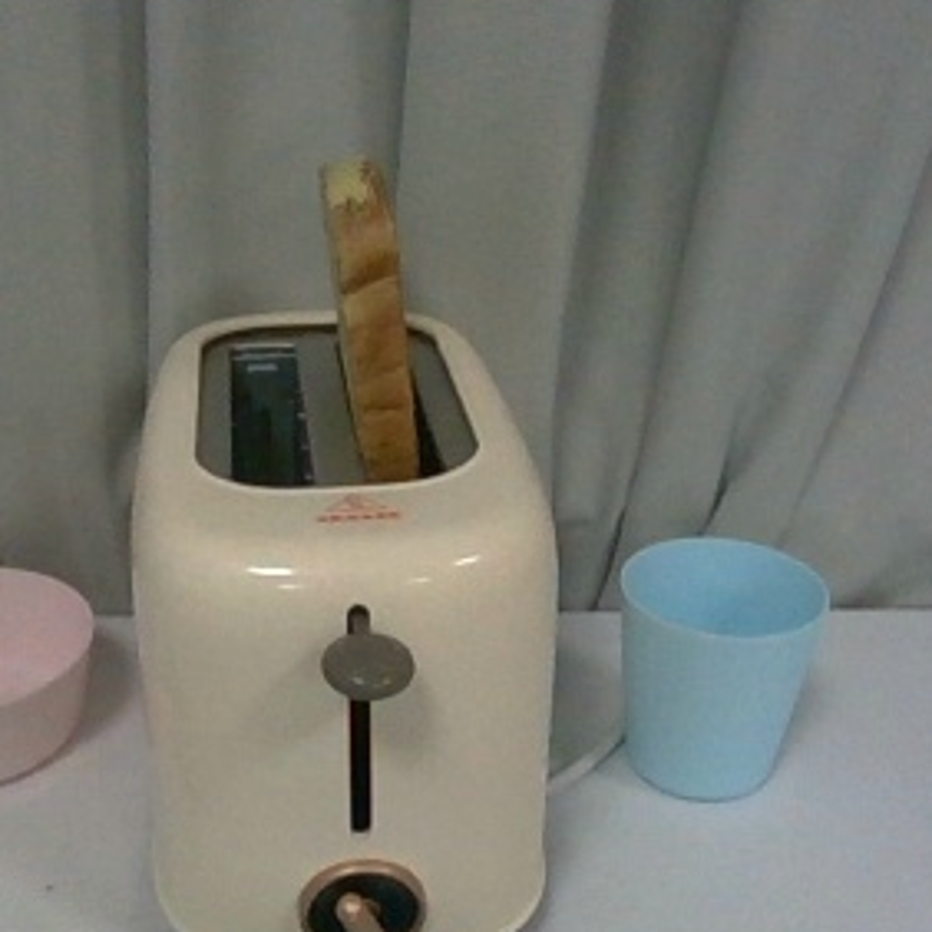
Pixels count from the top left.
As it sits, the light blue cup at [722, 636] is 82mm tall.
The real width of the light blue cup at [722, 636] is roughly 62mm.
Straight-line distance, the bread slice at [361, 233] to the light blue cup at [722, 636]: 184mm.
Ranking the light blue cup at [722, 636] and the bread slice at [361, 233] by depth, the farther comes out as the light blue cup.
